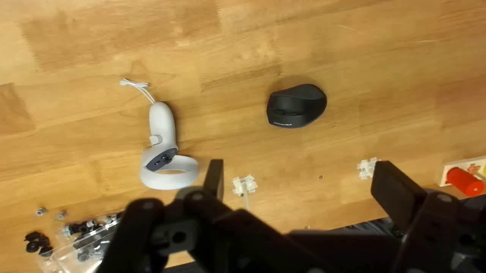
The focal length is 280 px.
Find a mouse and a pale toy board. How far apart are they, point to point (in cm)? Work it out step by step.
Mouse: pixel (295, 108), depth ≈ 44.4 cm
Pale toy board: pixel (460, 163), depth ≈ 58.1 cm
Gap in the image plane ≈ 38.2 cm
Depth gap = 58.1 - 44.4 = 13.7 cm
Distance = sqrt(gap in the image plane^2 + depth gap^2) = sqrt(38.2^2 + 13.7^2) = 40.6 cm
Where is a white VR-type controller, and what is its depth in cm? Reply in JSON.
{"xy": [158, 151], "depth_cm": 43.6}
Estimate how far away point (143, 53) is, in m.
0.413
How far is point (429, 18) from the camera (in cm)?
43.9
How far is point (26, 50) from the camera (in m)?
0.392
